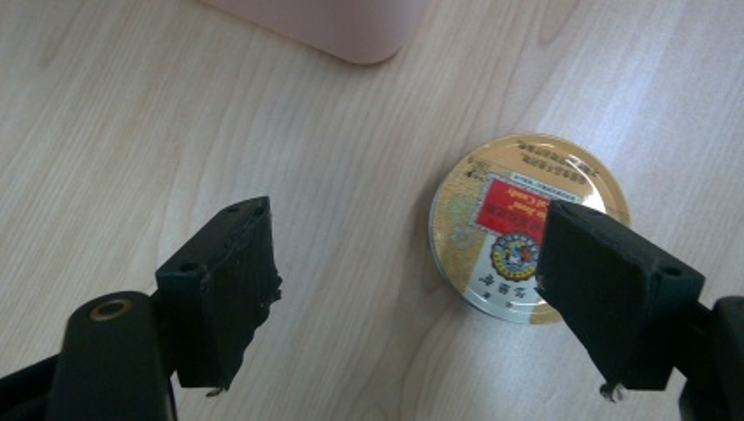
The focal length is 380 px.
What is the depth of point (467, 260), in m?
0.14
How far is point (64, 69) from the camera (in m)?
0.20
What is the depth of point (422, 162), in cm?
16.6
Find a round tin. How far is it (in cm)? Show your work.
Position in the image: (525, 171)
Opposite edges: (466, 299), (576, 146)
Apparent span = sqrt((576 - 466)^2 + (299 - 146)^2) = 188 px
Actual span: about 6.9 cm
Depth = focal length * actual span / apparent span = 380 * 6.9 / 188 = 13.9 cm
